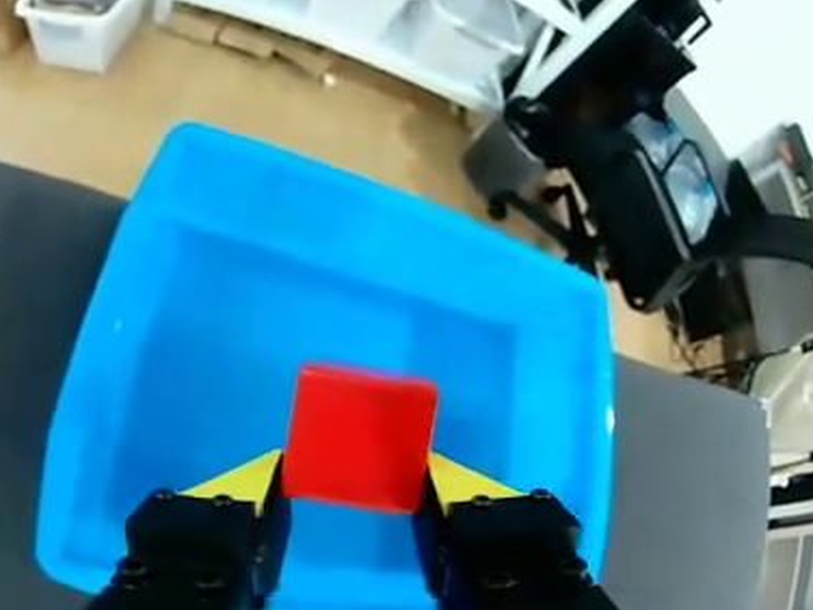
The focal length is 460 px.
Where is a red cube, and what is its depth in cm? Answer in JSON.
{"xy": [360, 425], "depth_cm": 10.2}
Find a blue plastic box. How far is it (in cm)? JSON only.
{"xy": [258, 260], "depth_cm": 22.3}
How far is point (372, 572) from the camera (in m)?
0.19
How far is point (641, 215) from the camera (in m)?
0.85
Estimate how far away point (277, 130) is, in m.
1.17
